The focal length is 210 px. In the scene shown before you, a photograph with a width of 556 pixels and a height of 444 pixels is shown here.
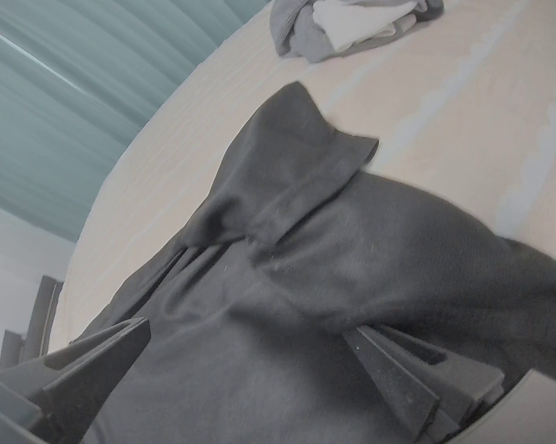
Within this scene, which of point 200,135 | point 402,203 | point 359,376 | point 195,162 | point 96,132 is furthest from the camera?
point 96,132

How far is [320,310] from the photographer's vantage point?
0.100 meters

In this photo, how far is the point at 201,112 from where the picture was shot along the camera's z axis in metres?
0.353

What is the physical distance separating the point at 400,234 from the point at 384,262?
15 millimetres

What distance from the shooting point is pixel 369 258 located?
99 millimetres

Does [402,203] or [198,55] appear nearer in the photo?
[402,203]

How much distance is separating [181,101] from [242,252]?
0.653 meters

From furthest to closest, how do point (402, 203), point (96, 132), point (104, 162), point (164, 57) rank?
point (104, 162) → point (96, 132) → point (164, 57) → point (402, 203)

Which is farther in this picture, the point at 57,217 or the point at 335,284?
the point at 57,217

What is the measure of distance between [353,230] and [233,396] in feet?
0.374

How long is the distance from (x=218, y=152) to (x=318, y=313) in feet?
0.669

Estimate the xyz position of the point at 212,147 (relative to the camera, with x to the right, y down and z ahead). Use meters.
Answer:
(-0.081, -0.095, 0.244)

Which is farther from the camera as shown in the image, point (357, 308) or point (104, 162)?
point (104, 162)

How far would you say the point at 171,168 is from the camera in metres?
0.304

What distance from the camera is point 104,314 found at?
19.3 centimetres

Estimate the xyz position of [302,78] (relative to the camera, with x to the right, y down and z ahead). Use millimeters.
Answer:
(33, -160, 206)

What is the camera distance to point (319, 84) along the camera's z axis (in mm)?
184

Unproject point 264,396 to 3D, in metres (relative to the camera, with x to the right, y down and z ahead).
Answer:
(-0.003, 0.092, 0.091)

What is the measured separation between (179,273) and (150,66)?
144.0 centimetres

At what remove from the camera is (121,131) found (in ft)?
3.728

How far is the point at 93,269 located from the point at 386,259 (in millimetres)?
549

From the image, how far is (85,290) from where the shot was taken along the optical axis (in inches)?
13.44

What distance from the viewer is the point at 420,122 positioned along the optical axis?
0.374ft
